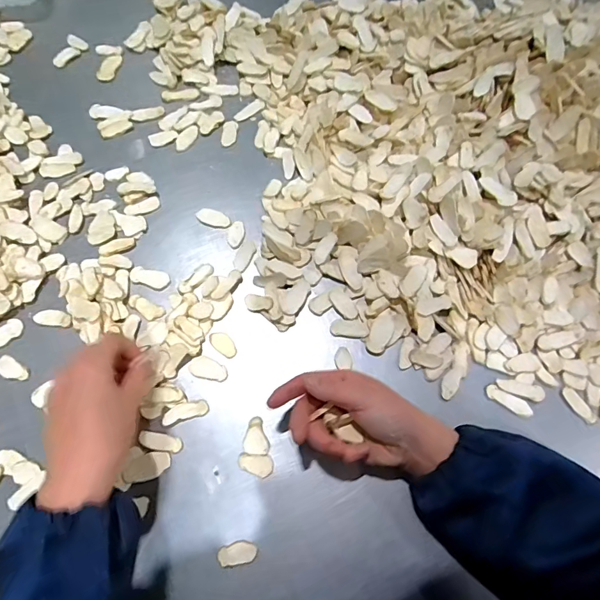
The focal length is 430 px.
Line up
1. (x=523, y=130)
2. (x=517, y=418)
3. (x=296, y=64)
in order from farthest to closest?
(x=296, y=64) > (x=523, y=130) > (x=517, y=418)

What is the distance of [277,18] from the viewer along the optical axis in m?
0.58

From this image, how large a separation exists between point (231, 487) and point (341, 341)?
178 mm

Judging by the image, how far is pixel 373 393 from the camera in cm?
36.3

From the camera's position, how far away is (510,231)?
0.45m

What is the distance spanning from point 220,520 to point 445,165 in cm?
43.5

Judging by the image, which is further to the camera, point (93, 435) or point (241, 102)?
point (241, 102)

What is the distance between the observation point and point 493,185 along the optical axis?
1.495 feet

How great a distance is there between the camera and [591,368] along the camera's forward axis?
1.438ft

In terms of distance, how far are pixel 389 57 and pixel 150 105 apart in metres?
0.31

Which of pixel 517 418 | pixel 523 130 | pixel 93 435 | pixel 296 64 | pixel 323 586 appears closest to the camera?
pixel 93 435

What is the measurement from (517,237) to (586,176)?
0.12 meters

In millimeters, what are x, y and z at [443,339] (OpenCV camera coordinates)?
(150, 42, 446)

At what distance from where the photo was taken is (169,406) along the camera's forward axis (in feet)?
1.38

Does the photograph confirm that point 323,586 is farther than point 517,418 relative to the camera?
No

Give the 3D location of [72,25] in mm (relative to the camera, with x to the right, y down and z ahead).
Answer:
(-320, -385, 600)

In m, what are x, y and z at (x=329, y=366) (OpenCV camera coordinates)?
(0.030, 0.069, 0.443)

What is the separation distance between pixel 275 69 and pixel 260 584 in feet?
1.92

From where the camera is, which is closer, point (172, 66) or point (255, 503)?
point (255, 503)

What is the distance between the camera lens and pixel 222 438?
16.32 inches

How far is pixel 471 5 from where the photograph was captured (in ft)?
2.09

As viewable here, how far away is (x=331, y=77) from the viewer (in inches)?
21.25

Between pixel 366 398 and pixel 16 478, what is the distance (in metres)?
0.33
